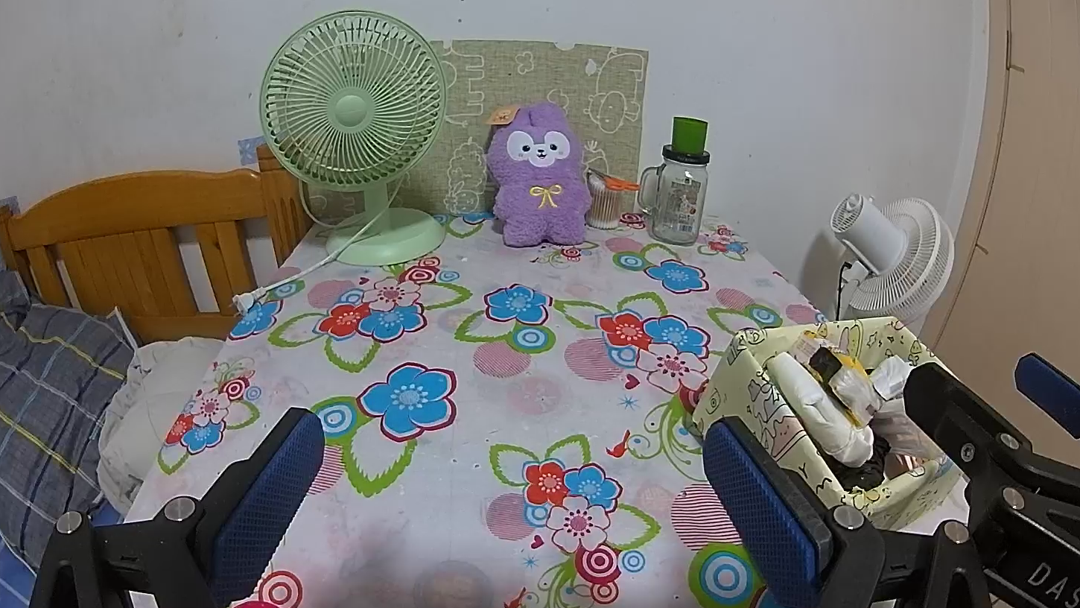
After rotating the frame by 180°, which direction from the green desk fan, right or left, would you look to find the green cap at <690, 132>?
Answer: left
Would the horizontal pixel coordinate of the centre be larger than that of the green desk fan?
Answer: yes
